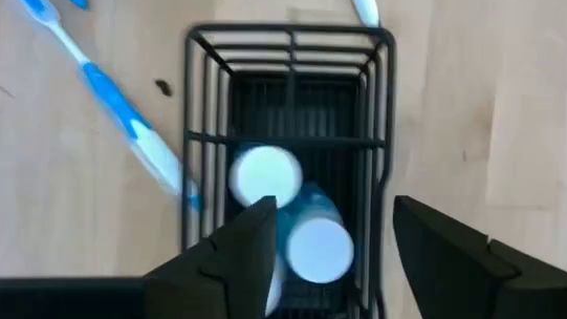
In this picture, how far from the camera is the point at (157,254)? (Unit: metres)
The z-distance from the camera to the point at (157,254) is 0.226 m.

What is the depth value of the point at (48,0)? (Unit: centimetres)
The point at (48,0) lies at roughly 22.5 cm from the camera.

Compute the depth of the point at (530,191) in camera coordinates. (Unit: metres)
The distance between the lens and the point at (530,191) is 0.211 m.

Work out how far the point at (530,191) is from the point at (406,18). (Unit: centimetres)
The point at (530,191) and the point at (406,18) are 13.9 cm apart.

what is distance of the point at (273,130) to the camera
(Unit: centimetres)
The depth of the point at (273,130) is 21.3 cm.

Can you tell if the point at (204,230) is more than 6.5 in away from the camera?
Yes

